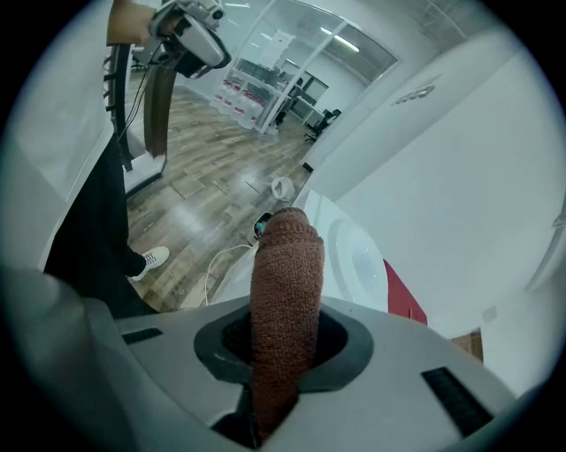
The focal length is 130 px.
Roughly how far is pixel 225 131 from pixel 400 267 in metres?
2.38

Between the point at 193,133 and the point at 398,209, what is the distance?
2050 mm

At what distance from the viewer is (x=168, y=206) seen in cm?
80.3

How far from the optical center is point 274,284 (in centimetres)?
6.9

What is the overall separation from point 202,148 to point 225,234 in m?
1.06

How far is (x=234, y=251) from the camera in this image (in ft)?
3.16

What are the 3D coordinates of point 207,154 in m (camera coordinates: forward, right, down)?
(1.215, -0.849, -0.787)

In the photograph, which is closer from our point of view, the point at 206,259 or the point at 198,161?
the point at 206,259

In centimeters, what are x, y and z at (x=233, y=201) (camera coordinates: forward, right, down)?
(114.7, -48.0, -23.6)

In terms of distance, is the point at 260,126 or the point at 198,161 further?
the point at 260,126

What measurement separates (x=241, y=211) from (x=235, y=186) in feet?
0.95

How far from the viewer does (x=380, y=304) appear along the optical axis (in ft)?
0.62

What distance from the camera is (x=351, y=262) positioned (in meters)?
0.19

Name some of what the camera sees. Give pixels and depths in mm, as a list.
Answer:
- brown cloth [285, 266]: 71 mm

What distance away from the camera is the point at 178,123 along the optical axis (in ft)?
3.82

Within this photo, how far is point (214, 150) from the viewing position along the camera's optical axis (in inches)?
51.17

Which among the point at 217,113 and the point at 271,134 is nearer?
the point at 217,113

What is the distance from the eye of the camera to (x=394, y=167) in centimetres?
32.2
